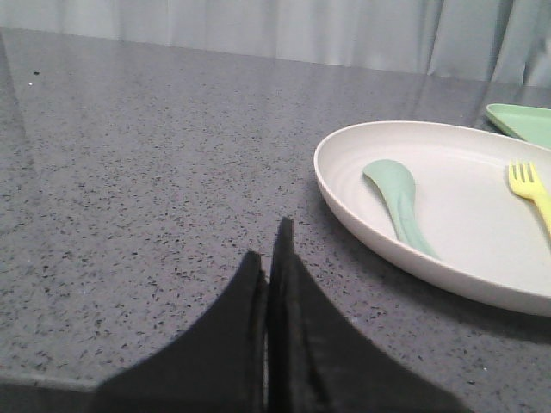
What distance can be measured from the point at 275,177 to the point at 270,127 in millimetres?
111

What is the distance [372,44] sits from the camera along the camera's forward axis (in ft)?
2.324

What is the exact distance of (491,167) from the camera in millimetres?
362

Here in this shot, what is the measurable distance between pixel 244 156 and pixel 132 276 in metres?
0.166

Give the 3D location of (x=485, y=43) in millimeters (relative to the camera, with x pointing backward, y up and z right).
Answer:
(-696, 235, 343)

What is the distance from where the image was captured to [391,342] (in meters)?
0.191

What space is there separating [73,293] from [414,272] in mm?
167

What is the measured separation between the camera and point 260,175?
325mm

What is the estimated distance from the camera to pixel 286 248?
0.119m

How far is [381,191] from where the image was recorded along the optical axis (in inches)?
11.52

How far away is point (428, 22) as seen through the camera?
0.688 metres

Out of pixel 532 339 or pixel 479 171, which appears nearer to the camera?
pixel 532 339

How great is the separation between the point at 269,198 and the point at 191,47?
1.666 ft

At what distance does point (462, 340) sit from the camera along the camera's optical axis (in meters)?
0.197

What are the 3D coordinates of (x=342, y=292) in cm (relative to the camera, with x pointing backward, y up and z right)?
(-21.8, -5.4, 3.4)

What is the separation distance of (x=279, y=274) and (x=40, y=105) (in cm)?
39.0

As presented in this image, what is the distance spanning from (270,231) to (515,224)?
0.563ft

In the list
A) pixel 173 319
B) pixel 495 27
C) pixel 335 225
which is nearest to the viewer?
pixel 173 319

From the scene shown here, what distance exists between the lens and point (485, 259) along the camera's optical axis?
253 mm

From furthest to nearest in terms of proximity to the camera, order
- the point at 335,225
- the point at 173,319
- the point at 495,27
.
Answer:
the point at 495,27 > the point at 335,225 > the point at 173,319

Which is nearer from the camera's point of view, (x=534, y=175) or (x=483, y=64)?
(x=534, y=175)

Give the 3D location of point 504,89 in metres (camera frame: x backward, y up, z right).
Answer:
(-0.682, 0.158, 0.366)
